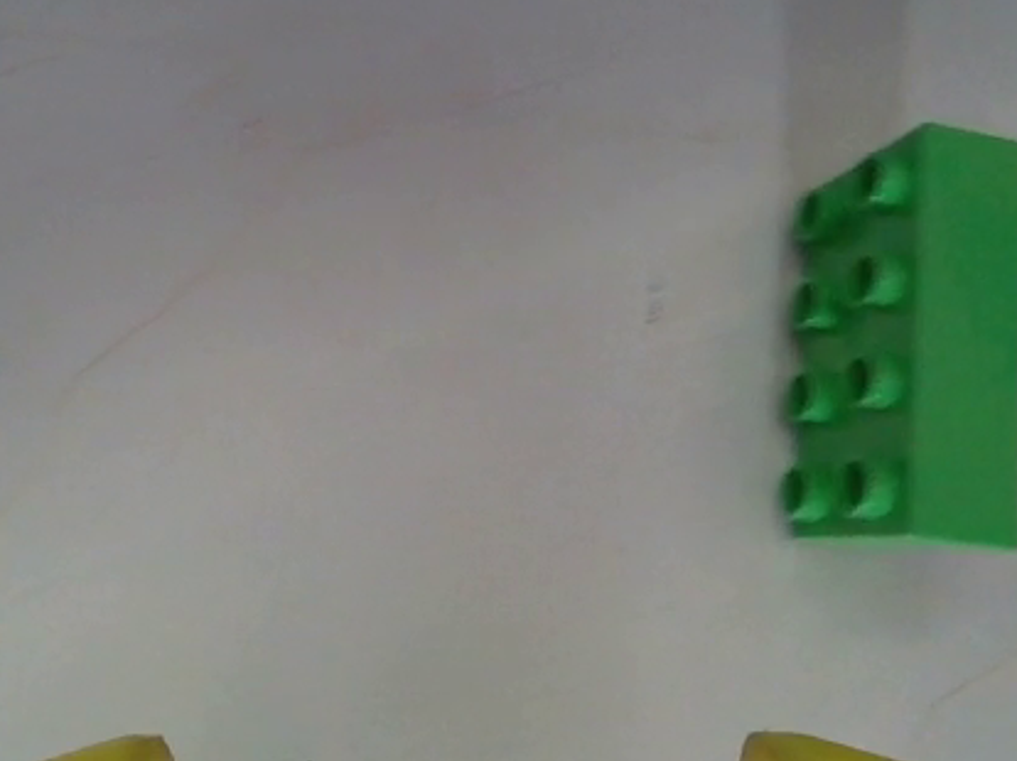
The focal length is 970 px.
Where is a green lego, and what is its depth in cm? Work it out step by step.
Location: (907, 310)
Edge pixels: (900, 539), (909, 134)
Apparent size = √((909 − 900)² + (539 − 134)²) = 405 px
True size ≈ 6.2 cm
Distance = focal length × true size / apparent size = 970 × 6.2 / 405 = 14.8 cm
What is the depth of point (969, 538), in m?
0.14
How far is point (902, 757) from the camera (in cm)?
16.5
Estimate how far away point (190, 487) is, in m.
0.15
